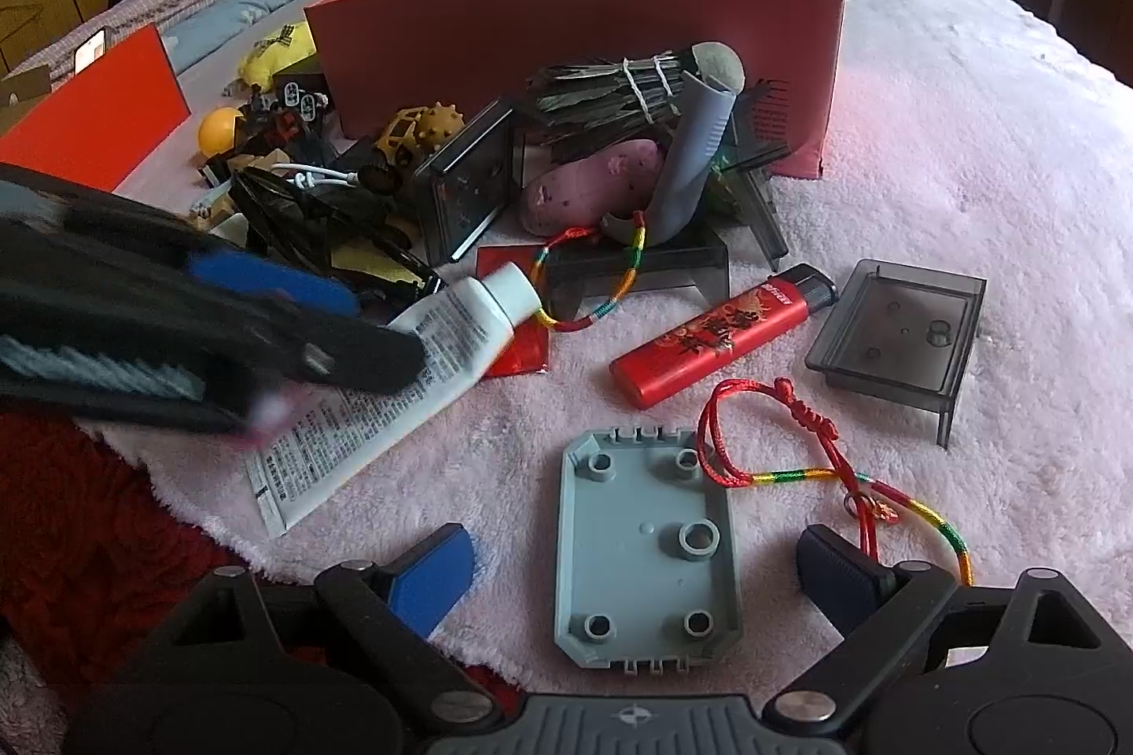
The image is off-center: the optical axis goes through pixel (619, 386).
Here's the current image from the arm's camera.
<question>Give the position of the red lighter in the camera frame (x right, y up, z backward), in inches.</question>
<answer>(1.1, 0.8, -7.2)</answer>
<question>Give the position of the dark shuttlecock in the camera frame (x right, y up, z backward), in inches.</question>
<answer>(-0.2, 4.6, -7.8)</answer>
<question>What would the coordinates of the purple sweet potato be in the camera's reference frame (x right, y up, z backward), in inches?</question>
<answer>(-0.6, 3.0, -8.3)</answer>
